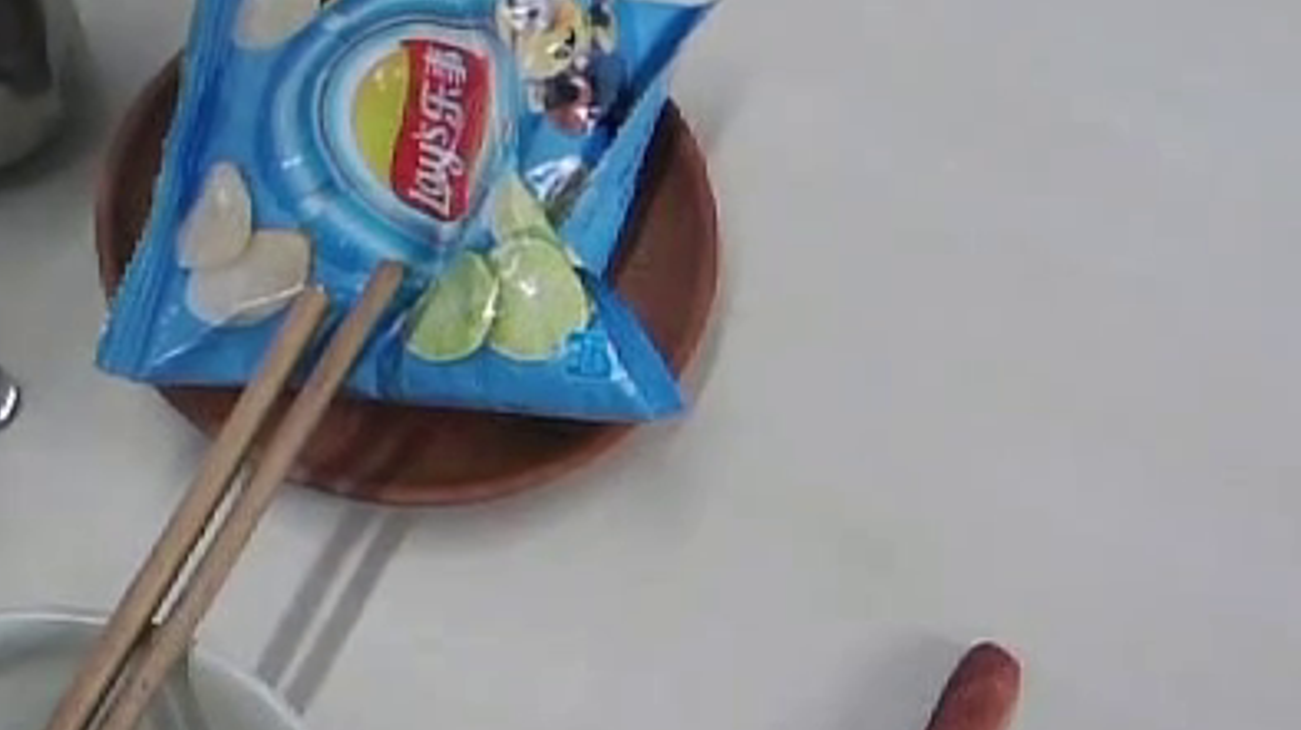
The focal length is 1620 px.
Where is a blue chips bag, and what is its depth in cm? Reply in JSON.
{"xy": [434, 113], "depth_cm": 37.3}
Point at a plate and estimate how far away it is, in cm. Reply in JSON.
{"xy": [374, 450], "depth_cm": 38.1}
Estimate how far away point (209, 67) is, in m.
0.384
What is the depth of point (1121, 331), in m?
0.422
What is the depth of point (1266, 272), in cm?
43.3
